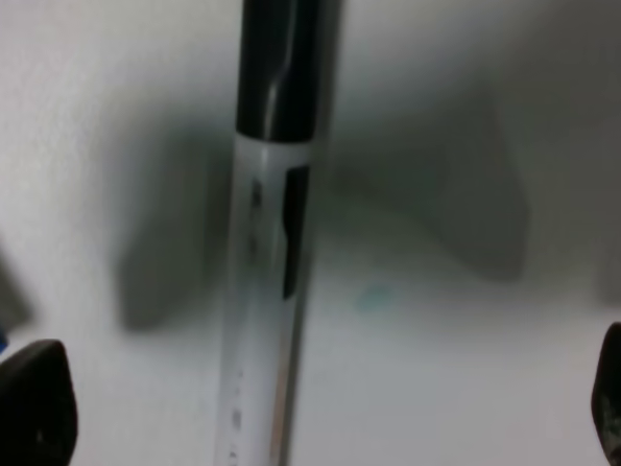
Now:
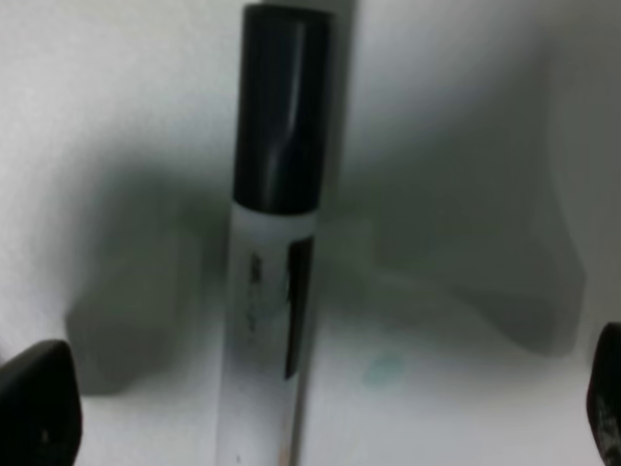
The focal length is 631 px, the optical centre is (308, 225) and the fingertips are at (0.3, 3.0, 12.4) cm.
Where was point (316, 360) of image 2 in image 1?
[313, 290]
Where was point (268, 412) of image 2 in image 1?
[268, 330]
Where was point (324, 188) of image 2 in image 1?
[318, 121]
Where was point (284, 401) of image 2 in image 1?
[282, 319]
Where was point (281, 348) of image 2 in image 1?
[279, 269]
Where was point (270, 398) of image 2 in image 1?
[270, 317]
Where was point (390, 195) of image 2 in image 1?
[379, 133]
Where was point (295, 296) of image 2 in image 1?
[293, 221]
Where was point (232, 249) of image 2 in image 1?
[235, 176]
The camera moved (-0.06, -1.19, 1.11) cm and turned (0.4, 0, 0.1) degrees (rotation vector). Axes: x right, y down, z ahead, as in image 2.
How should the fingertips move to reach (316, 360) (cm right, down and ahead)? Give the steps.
Same point in image 1: (313, 290)
Lens distortion: small
Corrected for the turn = (313, 290) rotated by (-0.4, 0, -0.1) degrees = (313, 294)
Shift in y = 294 − 360 = -66 px
Pixels from centre = 294 − 225 = 69 px
Depth = (focal length × move down − pixels from centre × move ahead) / shift = (631 × (-1.19) − 69 × 1.11) / (-66) = (-750.89 − 76.59) / (-66) = -827.48 / (-66) = 12.5 cm
Right of the camera = (x − centre x) × depth / focal length = (316 − 308) × 12.5 / 631 = 0.2 cm
Down from the camera = (y − centre y) × depth / focal length = (360 − 225) × 12.5 / 631 = 2.7 cm
From the fingertips = (right, down, depth) − fingertips = (0.2, 2.7, 12.5) − (0.3, 3.0, 12.4) = (-0.1, -0.3, 0.1) cm
Would closing now pinch that exact spot? yes
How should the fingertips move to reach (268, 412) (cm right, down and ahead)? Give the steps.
Same point in image 1: (268, 330)
Lens distortion: small
Corrected for the turn = (268, 330) rotated by (-0.4, 0, -0.1) degrees = (268, 335)
Shift in y = 335 − 412 = -77 px
Pixels from centre = 335 − 225 = 110 px
Depth = (focal length × move down − pixels from centre × move ahead) / shift = (631 × (-1.19) − 110 × 1.11) / (-77) = (-750.89 − 122.1) / (-77) = -872.99 / (-77) = 11.3 cm
Right of the camera = (x − centre x) × depth / focal length = (268 − 308) × 11.3 / 631 = -0.7 cm
Down from the camera = (y − centre y) × depth / focal length = (412 − 225) × 11.3 / 631 = 3.3 cm
From the fingertips = (right, down, depth) − fingertips = (-0.7, 3.3, 11.3) − (0.3, 3.0, 12.4) = (-1.0, 0.3, -1.1) cm
Would closing now pinch that exact spot? yes
